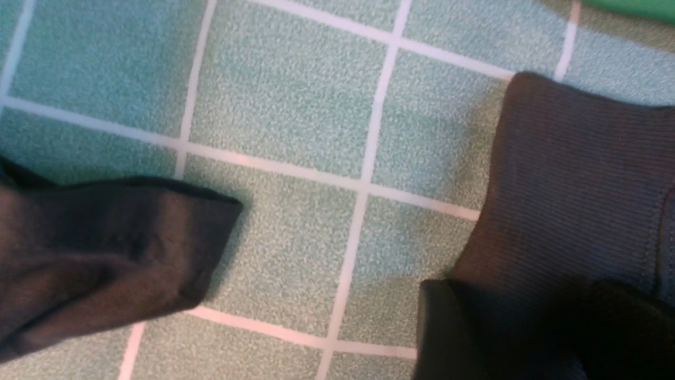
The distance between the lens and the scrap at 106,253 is 10 cm.
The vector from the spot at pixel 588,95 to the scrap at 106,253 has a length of 12 cm.
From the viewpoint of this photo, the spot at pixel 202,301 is 12 cm away.
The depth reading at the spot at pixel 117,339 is 11 cm.
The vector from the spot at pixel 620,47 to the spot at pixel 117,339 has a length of 15 cm.
